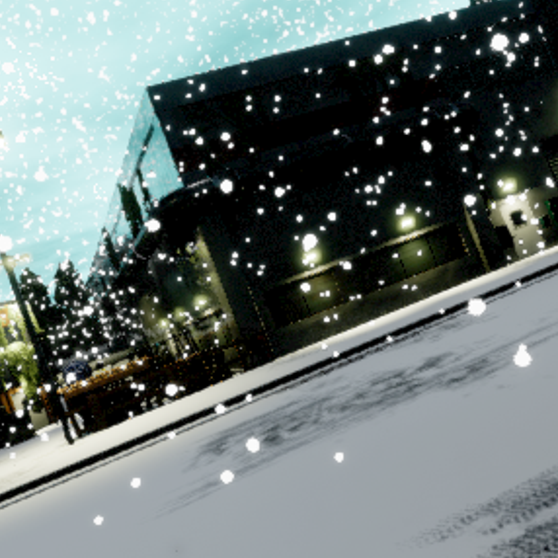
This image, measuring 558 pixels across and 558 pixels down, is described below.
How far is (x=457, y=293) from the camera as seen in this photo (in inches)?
855

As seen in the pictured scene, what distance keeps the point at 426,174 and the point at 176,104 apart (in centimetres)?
1063

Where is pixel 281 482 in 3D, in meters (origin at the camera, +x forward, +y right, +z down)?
(7.73, 0.01, 2.55)

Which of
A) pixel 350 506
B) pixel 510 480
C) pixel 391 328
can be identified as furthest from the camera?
pixel 391 328

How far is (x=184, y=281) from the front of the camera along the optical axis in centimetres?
2804

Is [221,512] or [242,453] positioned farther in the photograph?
[242,453]

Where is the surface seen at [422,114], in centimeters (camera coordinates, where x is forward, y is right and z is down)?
(2566, 553, -646)

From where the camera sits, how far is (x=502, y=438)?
664 centimetres

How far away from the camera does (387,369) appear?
1329 centimetres

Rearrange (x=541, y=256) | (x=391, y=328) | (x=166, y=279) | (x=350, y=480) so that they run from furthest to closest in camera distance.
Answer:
(x=166, y=279)
(x=541, y=256)
(x=391, y=328)
(x=350, y=480)

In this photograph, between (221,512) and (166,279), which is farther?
(166,279)

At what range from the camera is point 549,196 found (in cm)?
2856

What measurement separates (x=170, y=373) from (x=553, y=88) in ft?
71.0

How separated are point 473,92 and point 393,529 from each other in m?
26.1

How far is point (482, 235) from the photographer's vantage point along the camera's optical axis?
26797 millimetres

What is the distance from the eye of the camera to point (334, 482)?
7040mm

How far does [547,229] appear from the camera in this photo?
92.6ft

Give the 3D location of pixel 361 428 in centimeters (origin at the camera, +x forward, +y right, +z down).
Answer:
(907, 115, 217)

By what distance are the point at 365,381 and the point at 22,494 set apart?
8.07 m

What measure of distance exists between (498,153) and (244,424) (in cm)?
2001

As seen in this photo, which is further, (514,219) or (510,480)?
(514,219)

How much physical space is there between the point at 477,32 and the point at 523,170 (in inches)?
253

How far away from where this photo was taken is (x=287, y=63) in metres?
24.9
